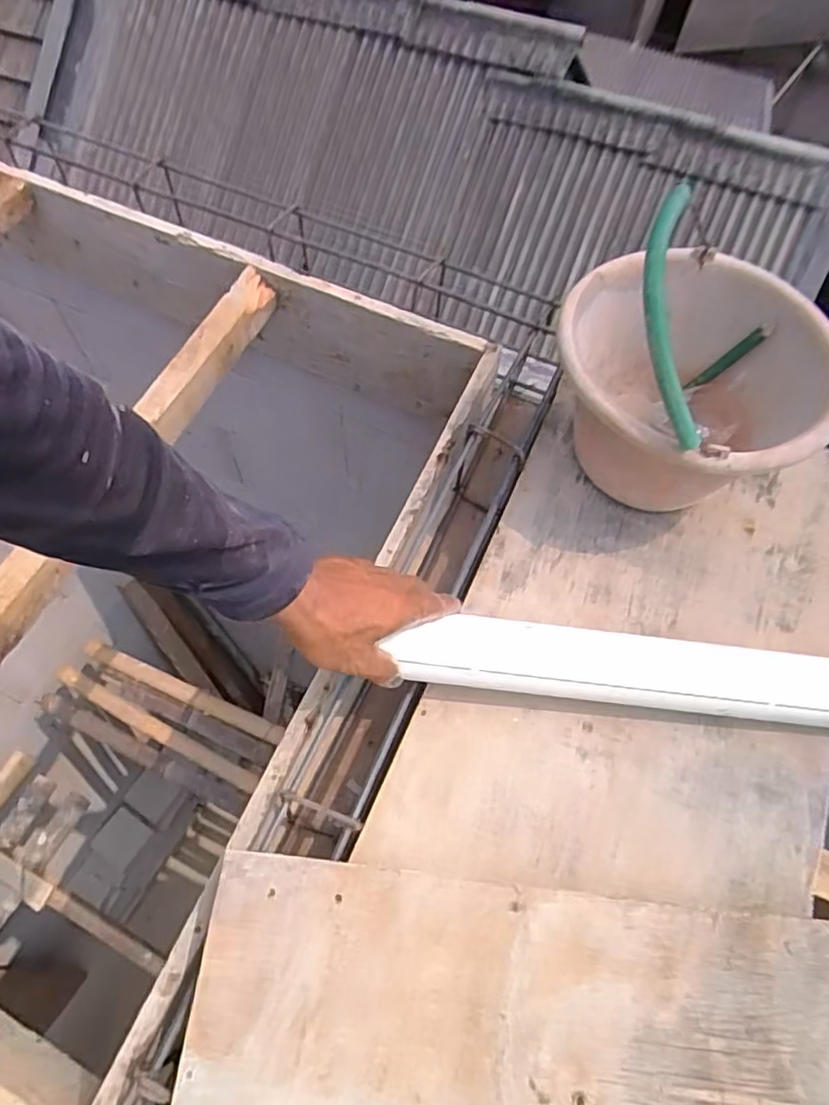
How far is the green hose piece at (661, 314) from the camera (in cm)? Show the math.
Edge pixels: (673, 185), (681, 450)
True span ≈ 20.2 cm
Span in the image = √((681 − 673)² + (450 − 185)²) = 265 px
Focal length ≈ 660 px
Depth = focal length × true span ÷ span in the image = 660 × 20.2 ÷ 265 = 50.3 cm
